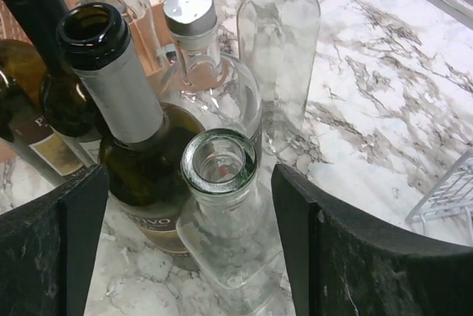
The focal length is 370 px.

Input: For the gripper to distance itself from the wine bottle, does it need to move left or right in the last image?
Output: right
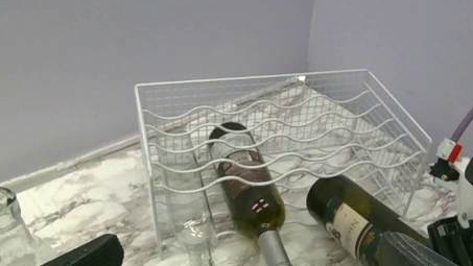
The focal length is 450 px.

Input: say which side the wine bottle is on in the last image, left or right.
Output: right
